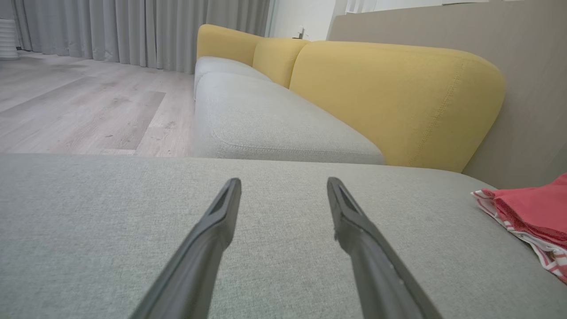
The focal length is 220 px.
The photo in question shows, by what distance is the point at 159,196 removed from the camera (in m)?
0.22

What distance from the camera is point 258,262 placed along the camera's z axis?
175 millimetres

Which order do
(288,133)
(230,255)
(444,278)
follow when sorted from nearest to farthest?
(230,255)
(444,278)
(288,133)

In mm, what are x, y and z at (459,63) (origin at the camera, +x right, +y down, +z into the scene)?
(491, -293, 578)

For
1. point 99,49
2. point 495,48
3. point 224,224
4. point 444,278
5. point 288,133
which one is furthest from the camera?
point 99,49

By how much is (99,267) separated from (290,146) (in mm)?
446

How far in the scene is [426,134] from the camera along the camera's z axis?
0.64 meters

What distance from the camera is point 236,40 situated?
2374 millimetres

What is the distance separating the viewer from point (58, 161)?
25.6 cm

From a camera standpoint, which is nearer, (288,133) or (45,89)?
(288,133)

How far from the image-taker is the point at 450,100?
0.59 meters

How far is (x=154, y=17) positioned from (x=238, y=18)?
110.1 centimetres

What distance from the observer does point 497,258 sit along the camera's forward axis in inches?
9.55

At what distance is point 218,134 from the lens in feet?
1.74

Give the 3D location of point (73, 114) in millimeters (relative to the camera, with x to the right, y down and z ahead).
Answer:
(-1193, -307, 1178)

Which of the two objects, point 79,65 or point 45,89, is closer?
point 45,89

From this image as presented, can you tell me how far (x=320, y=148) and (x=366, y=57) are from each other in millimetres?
544

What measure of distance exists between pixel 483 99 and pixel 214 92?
2.931 feet

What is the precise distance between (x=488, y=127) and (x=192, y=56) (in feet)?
11.21

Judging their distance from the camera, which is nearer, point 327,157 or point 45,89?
point 327,157

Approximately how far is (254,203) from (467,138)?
2.490 feet

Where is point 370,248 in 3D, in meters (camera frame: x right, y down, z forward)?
(0.028, 0.025, 0.068)

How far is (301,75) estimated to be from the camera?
1.37m
